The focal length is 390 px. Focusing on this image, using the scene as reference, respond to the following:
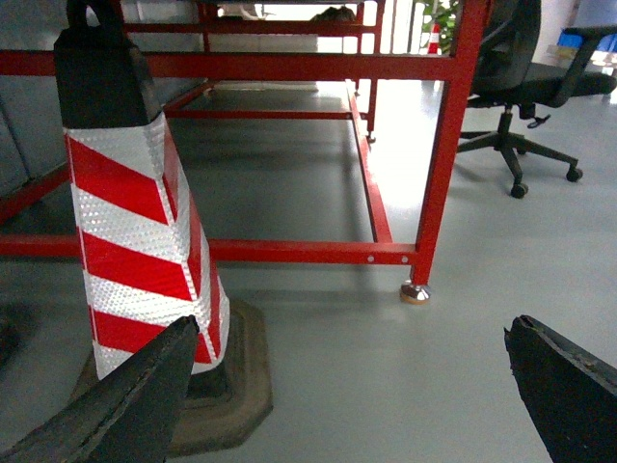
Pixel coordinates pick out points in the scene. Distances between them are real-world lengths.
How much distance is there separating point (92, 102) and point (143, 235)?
0.606 feet

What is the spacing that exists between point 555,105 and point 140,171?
151.9 cm

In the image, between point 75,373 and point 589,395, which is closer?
point 589,395

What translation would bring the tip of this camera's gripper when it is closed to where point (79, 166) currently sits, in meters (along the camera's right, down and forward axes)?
(-0.318, -0.121, 0.403)

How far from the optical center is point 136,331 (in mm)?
613

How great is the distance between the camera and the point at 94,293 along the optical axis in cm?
57.7

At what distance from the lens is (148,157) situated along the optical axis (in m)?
0.517

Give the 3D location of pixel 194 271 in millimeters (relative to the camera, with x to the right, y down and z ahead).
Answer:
(-194, 50, 619)

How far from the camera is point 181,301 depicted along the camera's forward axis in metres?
0.607

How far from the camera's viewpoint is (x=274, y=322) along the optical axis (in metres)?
0.922

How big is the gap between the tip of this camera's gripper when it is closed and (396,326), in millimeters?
853

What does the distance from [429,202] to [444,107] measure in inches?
7.96

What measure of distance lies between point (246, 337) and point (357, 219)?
2.186 ft

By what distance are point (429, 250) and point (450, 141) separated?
0.266 m

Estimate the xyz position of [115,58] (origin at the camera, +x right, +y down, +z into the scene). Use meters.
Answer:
(-0.243, -0.222, 0.467)

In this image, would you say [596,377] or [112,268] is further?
[112,268]

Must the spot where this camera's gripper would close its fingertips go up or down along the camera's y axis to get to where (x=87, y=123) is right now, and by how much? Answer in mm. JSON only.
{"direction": "up", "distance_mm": 172}

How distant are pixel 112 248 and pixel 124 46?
0.270m

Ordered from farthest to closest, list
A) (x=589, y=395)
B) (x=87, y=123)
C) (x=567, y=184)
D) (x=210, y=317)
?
(x=567, y=184), (x=210, y=317), (x=87, y=123), (x=589, y=395)

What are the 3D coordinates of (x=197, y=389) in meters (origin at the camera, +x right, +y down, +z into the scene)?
(-0.209, 0.264, 0.682)

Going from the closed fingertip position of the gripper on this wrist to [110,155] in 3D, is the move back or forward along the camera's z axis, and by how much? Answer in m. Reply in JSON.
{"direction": "forward", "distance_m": 0.405}

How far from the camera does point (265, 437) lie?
678mm

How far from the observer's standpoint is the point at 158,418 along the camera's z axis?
85mm

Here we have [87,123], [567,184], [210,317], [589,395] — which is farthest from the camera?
[567,184]

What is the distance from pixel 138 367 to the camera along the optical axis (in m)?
0.081

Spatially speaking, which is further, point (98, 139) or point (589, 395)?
point (98, 139)

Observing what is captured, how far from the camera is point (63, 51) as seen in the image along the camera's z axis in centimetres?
45.8
